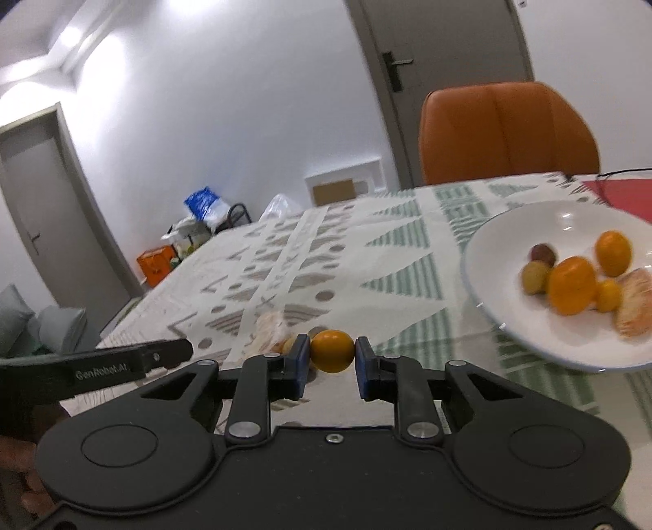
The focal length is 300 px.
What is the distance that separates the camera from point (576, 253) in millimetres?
211

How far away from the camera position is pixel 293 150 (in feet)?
5.428

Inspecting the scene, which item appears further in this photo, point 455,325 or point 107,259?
point 107,259

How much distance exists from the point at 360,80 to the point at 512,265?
4.933 ft

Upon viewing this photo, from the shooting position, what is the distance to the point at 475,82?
1.221 meters

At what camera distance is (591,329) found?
0.152m

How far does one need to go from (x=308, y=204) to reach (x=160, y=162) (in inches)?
46.38

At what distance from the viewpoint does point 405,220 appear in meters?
0.377

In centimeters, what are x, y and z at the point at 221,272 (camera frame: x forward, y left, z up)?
(42.0, 16.4, -0.4)

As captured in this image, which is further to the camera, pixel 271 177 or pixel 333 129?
pixel 271 177

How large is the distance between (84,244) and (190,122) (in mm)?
1446

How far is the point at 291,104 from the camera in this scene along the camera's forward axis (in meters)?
1.509

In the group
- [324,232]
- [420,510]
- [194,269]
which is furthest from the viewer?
[194,269]

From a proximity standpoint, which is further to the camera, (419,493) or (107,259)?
(107,259)

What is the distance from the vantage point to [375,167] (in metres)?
1.592

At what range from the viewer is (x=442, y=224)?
340mm

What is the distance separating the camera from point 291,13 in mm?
1198

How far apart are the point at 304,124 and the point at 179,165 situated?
97.1 cm

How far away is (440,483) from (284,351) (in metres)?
0.191

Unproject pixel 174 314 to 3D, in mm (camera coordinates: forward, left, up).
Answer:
(348, 205, -58)

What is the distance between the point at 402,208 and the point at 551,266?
0.236 m

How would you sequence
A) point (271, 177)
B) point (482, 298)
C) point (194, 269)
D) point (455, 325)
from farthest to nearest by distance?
point (271, 177), point (194, 269), point (455, 325), point (482, 298)

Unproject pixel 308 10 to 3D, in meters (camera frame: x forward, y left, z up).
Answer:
(1.177, 0.140, 1.375)
